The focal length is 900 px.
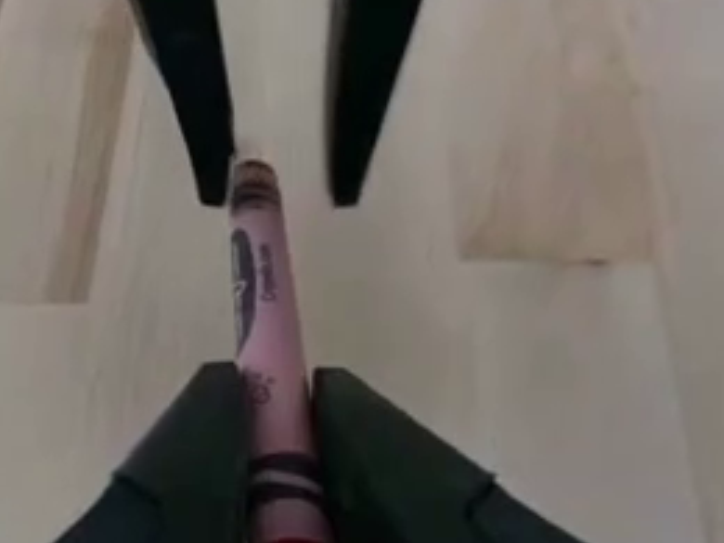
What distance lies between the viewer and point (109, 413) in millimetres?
196

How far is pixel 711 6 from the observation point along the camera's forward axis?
25.9 centimetres

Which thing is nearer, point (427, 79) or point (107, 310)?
point (107, 310)

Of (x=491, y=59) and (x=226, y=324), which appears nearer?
(x=226, y=324)

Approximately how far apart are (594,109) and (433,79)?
0.041m

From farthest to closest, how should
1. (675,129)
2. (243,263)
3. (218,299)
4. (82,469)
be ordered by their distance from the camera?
(675,129)
(218,299)
(82,469)
(243,263)

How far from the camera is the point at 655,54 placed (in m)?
0.251

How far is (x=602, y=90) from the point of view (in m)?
0.244

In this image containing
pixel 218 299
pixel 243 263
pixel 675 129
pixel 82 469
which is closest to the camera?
pixel 243 263

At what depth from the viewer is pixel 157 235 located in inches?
8.66

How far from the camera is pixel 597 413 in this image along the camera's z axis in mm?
200

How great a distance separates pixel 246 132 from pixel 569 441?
10.9 cm

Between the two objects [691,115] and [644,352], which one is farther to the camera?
[691,115]

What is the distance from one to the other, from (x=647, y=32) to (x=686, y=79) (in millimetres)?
18

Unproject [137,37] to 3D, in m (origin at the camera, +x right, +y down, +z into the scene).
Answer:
(-0.065, -0.068, 0.253)

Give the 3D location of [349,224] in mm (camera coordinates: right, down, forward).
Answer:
(-4, -12, 223)

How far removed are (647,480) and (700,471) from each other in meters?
0.011

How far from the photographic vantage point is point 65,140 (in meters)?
0.234

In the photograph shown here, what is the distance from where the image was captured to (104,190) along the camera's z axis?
22.6 centimetres

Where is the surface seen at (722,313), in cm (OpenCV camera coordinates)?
(7.7, 0.9, 21.3)

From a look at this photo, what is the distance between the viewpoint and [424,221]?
223 mm

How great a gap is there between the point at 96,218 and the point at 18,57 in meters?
0.065

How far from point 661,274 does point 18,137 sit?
165 millimetres
